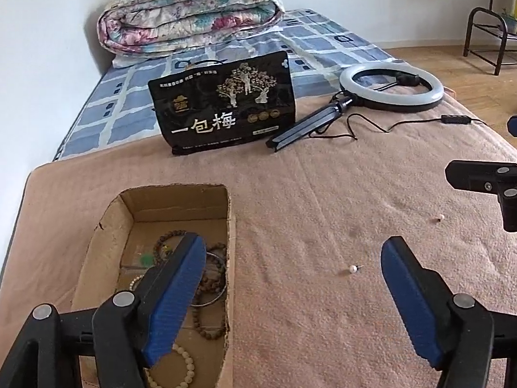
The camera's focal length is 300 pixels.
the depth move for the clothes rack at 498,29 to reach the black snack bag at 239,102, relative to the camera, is closer
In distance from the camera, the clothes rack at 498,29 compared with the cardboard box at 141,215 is farther.
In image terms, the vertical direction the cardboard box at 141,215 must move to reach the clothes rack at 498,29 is up.
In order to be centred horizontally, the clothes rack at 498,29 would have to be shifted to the left.
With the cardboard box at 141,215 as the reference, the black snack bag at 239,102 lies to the right in the picture.
